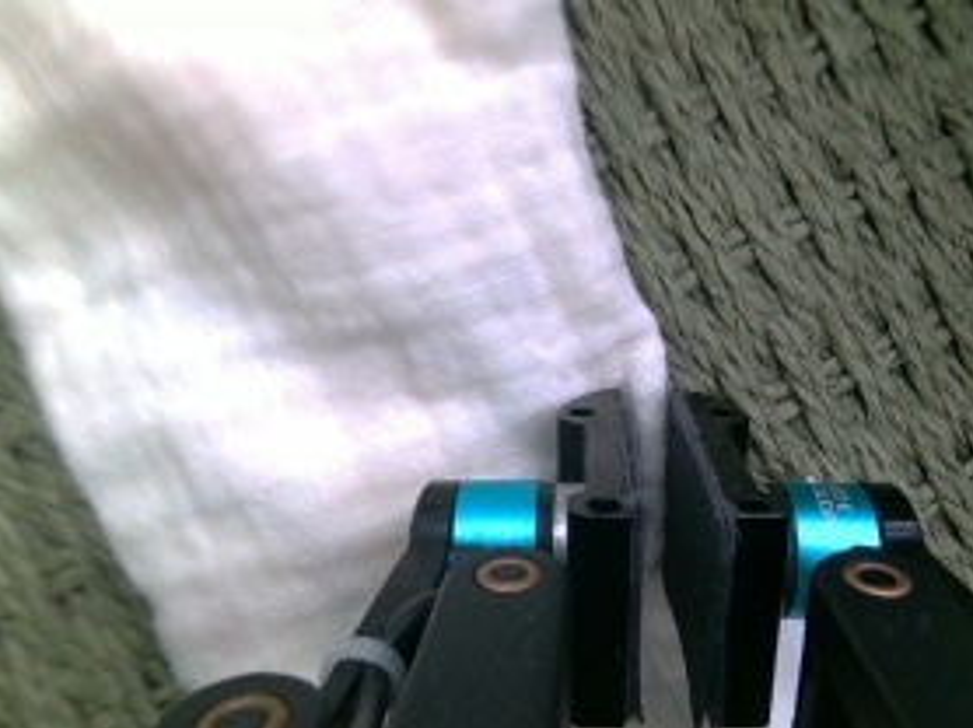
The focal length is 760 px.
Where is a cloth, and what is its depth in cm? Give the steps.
Pixel: (257, 194)
Endpoints: (30, 361), (571, 66)
Span in the image = sqrt((571 - 30)^2 + (361 - 66)^2) = 616 px
True span: about 9.1 cm
Distance = focal length * true span / span in the image = 760 * 9.1 / 616 = 11.2 cm
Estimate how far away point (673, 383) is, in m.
0.12
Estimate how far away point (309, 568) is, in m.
0.10
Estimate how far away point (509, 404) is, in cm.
9.8
